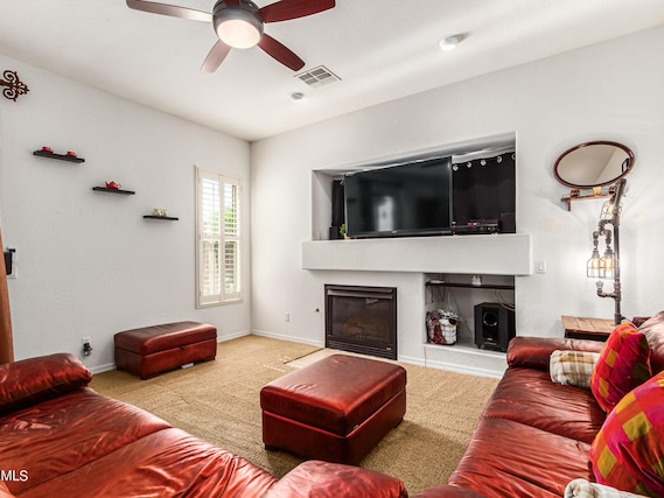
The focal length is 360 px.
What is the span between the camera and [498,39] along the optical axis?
9.74 ft

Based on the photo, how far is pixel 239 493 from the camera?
3.94 feet

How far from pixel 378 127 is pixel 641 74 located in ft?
7.55

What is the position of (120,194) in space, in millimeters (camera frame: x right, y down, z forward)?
(-2309, -599, 3810)

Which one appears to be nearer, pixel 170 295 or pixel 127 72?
pixel 127 72

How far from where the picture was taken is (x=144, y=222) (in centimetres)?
406

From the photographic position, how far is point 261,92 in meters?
3.79

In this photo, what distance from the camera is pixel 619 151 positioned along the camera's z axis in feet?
9.84

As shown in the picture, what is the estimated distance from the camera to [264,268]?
5.26 meters

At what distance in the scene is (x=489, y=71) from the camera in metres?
3.52

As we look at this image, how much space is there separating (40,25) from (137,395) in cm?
302

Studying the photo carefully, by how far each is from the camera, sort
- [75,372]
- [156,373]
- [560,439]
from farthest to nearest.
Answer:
[156,373] → [75,372] → [560,439]

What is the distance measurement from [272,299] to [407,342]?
6.85 feet

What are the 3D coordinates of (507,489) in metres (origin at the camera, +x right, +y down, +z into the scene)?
(0.56, 0.77, 1.17)

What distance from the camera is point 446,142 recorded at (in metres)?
3.78

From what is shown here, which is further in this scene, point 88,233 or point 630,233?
point 88,233

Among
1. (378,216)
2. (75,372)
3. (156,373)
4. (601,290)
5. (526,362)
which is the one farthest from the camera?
(378,216)

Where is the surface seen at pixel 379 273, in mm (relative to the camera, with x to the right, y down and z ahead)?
(564, 292, 4273)

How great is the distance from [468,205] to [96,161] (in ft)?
13.1

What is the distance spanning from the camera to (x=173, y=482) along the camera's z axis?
1.24 m

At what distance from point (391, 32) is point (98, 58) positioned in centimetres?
253

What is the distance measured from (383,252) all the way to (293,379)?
7.25 feet

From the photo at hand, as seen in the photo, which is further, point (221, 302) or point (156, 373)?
point (221, 302)
